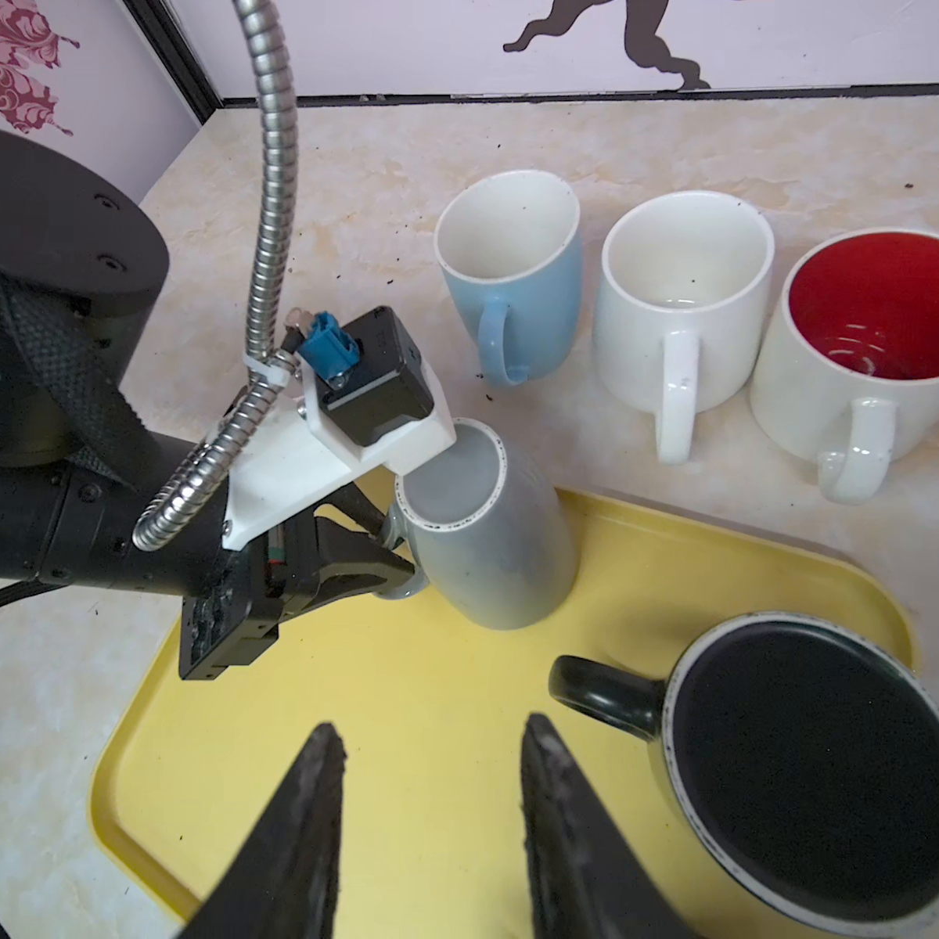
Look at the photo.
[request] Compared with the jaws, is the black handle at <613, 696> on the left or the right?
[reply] Right.
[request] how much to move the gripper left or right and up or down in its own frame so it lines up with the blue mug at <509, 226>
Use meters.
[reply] Right 0.047 m, up 0.059 m.
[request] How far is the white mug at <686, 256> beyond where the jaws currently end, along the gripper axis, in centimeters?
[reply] 26.1 cm.
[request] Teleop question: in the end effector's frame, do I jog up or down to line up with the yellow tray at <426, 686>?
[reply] Down.
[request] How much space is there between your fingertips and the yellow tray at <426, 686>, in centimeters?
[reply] 21.2 cm.
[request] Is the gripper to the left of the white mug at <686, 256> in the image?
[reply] Yes.
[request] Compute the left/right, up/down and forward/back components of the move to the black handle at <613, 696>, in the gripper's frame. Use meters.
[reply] Right 0.067 m, down 0.075 m, forward 0.075 m.
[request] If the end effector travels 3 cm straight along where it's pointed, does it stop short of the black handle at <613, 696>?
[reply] Yes.
